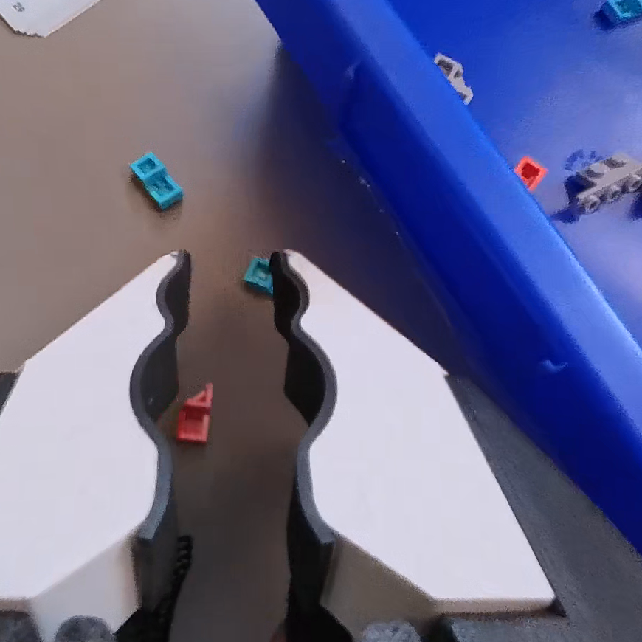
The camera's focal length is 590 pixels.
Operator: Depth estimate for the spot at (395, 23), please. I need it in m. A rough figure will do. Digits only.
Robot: 0.14
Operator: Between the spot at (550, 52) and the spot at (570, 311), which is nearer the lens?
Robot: spot at (570, 311)
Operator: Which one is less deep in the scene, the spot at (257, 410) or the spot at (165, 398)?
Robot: spot at (165, 398)
